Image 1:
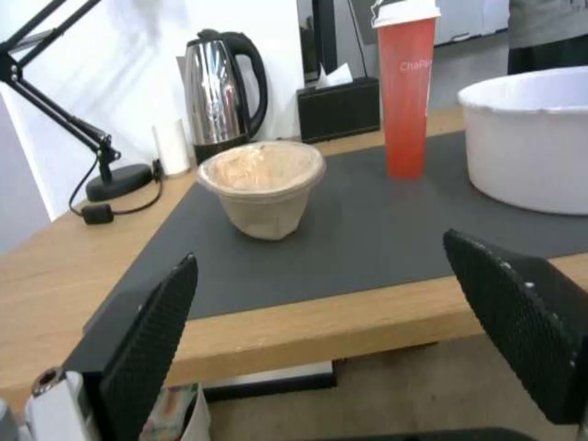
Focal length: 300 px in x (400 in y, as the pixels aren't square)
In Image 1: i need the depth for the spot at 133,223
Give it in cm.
53.2 cm or so.

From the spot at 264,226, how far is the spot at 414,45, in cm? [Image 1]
About 27.3 cm.

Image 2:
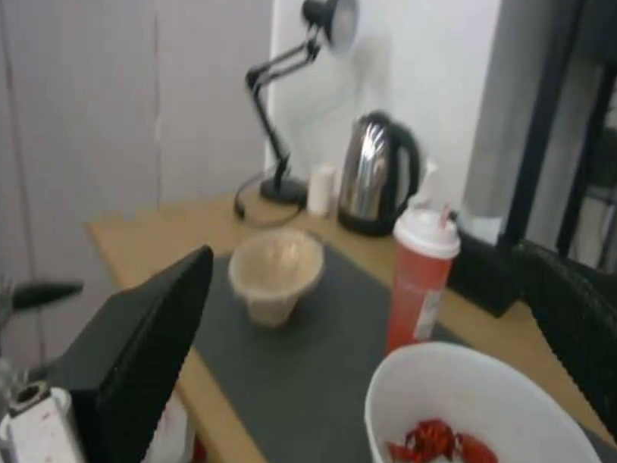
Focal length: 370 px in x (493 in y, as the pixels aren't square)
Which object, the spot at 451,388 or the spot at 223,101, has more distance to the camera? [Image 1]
That's the spot at 451,388.

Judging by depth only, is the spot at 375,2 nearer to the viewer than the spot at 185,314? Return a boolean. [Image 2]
False

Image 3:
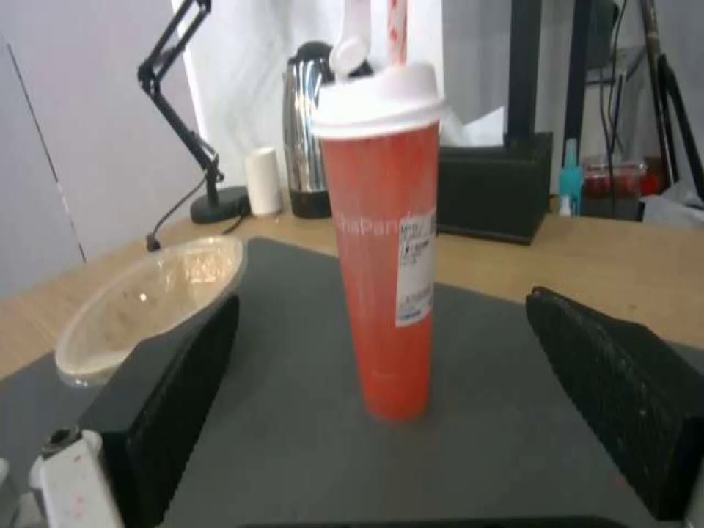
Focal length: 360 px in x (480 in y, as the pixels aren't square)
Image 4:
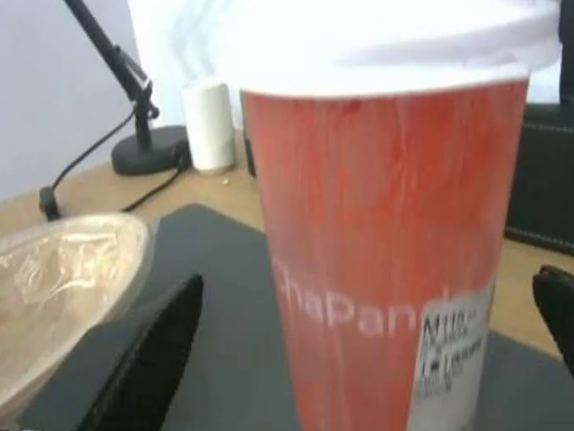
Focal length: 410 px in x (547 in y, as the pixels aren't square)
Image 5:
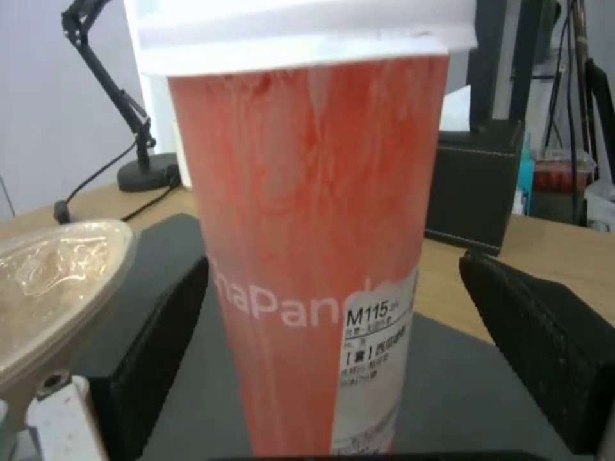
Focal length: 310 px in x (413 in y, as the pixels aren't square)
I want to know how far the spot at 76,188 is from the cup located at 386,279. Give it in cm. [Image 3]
Around 116.9 cm, point to point.

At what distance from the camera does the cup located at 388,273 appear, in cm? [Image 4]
It's roughly 9.2 cm from the lens.

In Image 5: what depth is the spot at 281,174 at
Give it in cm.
6.4 cm, roughly.

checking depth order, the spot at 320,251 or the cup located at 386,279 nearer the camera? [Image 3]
The nearer one is the cup located at 386,279.

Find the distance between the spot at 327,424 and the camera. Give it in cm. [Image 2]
The depth is 48.8 cm.

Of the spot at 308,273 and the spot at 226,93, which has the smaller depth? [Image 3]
The nearer one is the spot at 308,273.

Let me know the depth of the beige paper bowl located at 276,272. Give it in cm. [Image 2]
The beige paper bowl located at 276,272 sits about 70.8 cm away.

